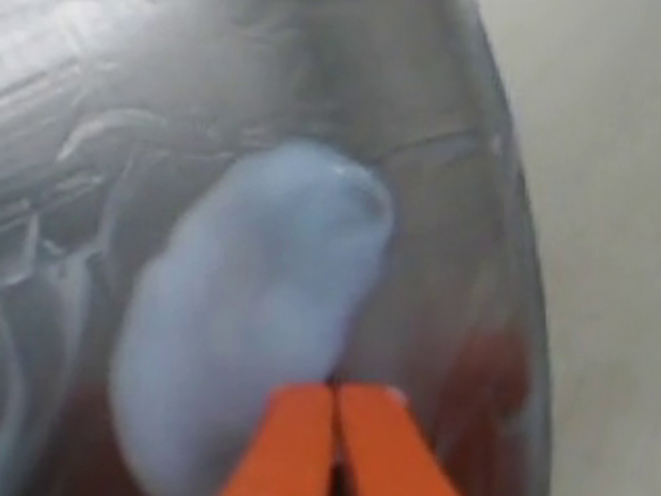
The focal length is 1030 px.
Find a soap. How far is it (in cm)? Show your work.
Position in the image: (241, 312)
Edges: (120, 442), (370, 171)
Size in the image = sqrt((370 - 120)**2 + (442 - 171)**2) = 369 px
True size ~ 4.4 cm
Depth = focal length * true size / size in the image = 1030 * 4.4 / 369 = 12.3 cm
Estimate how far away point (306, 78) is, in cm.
12.6
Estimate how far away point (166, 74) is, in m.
0.123
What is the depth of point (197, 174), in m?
0.123
